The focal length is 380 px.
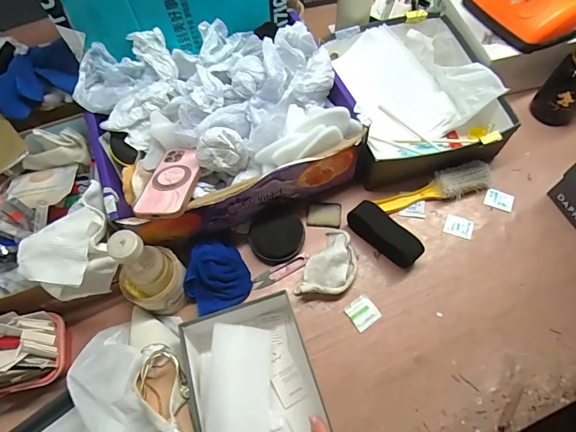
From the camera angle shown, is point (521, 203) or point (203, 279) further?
point (521, 203)

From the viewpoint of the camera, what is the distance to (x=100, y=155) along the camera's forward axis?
582 mm

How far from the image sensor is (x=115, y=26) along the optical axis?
0.596 meters

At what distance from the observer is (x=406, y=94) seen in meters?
0.741

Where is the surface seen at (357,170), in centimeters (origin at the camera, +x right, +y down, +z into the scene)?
(12.1, -7.9, 67.1)

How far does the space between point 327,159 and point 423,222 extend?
8.44 inches

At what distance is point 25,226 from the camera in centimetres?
58.8

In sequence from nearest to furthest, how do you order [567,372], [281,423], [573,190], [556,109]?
[281,423] → [567,372] → [573,190] → [556,109]

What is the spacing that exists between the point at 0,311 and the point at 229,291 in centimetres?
32.3

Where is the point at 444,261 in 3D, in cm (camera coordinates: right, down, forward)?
(25.9, 7.6, 64.1)

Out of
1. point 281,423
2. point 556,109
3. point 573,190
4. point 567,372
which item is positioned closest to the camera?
point 281,423

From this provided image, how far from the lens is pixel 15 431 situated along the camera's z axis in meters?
0.535

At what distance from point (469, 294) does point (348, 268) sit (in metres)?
0.195

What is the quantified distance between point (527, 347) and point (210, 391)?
0.465 m

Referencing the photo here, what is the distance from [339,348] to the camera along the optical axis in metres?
0.581

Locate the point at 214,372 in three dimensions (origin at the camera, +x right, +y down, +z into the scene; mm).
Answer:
(-93, 197, 485)

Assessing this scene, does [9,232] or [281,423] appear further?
[9,232]

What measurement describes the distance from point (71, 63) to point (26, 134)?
0.483ft

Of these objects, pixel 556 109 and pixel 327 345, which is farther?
pixel 556 109

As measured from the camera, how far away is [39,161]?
0.666 metres

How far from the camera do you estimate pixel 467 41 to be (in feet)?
2.342

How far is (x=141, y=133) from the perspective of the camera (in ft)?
2.034

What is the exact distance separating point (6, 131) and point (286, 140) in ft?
1.637
